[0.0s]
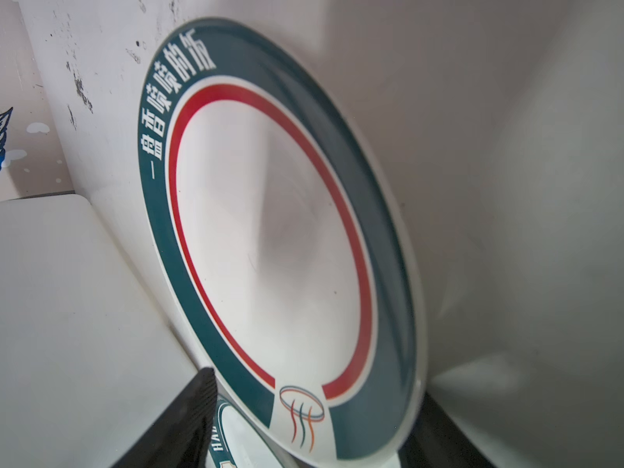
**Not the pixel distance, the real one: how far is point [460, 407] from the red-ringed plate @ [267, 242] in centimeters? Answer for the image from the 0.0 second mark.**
8.4 cm

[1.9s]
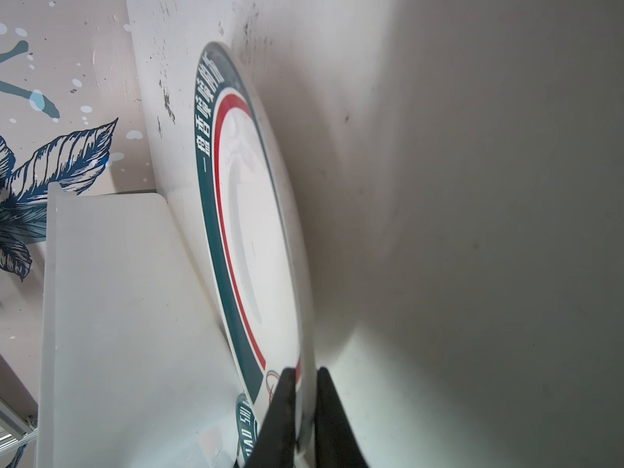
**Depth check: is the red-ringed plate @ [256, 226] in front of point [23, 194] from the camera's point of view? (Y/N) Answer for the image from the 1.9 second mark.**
Y

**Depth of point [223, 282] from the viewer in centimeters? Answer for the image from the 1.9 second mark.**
20.5 cm

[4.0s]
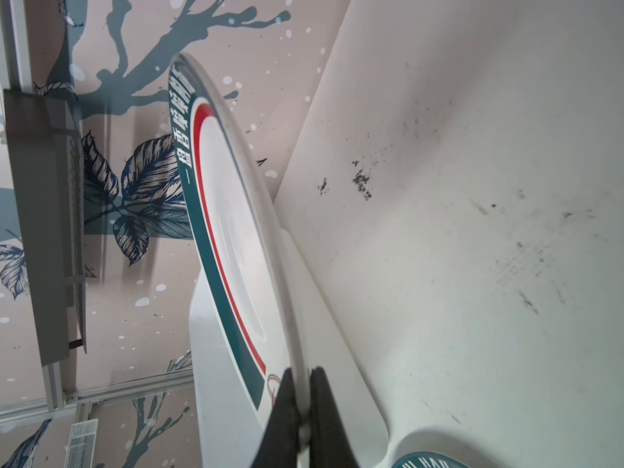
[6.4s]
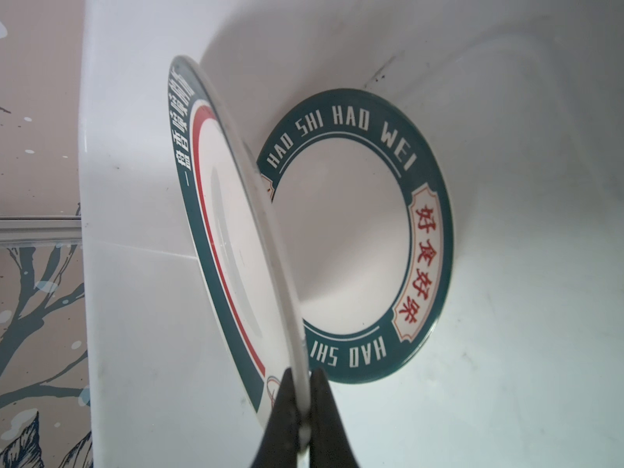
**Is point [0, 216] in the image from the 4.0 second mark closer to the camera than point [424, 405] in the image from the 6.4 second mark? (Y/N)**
N

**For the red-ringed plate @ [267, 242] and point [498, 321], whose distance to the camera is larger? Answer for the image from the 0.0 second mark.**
the red-ringed plate @ [267, 242]

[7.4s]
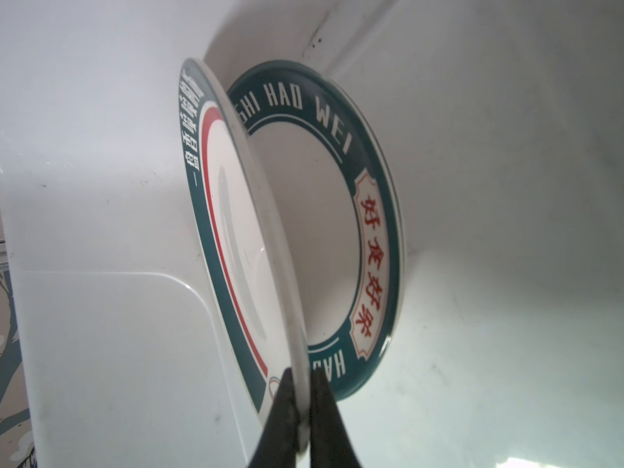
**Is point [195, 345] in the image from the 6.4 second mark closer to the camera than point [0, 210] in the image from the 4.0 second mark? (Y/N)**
Y

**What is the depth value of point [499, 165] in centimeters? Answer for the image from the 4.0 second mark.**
24.3 cm

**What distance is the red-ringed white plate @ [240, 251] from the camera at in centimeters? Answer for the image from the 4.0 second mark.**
17.6 cm

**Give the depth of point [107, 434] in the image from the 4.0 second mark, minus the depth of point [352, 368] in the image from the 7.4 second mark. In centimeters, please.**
60.4 cm

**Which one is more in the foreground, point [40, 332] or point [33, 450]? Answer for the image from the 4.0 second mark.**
point [40, 332]

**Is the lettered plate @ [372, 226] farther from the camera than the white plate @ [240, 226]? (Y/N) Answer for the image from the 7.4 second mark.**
N

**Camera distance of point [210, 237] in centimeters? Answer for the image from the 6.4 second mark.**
19.5 cm

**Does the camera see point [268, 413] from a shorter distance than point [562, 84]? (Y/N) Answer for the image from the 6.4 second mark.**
N

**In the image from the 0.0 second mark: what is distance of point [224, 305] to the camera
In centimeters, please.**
15.3 cm

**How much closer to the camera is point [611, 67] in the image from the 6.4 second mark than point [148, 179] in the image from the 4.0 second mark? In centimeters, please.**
39.4 cm

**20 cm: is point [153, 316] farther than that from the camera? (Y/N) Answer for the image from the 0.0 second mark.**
Y

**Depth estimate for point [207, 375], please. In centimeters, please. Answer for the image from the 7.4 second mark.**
20.6 cm

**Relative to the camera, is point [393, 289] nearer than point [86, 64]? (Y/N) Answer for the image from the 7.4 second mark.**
Y

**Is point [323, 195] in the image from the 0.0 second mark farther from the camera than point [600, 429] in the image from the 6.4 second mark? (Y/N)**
N

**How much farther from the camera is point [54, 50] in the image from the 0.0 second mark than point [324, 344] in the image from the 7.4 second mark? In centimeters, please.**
14.0 cm

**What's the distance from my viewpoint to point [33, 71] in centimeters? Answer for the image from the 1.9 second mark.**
37.9 cm

